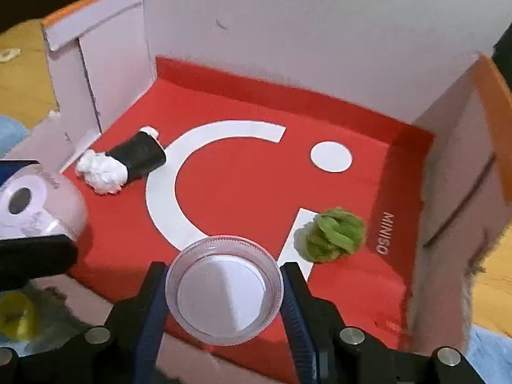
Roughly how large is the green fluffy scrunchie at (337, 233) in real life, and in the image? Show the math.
Physical span ≈ 3.1 cm
Opposite edges: (320, 262), (348, 212)
Span in the image = √((348 − 320)² + (262 − 212)²) = 57 px
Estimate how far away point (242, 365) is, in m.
0.148
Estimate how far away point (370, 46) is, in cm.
17.7
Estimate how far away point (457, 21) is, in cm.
65.9
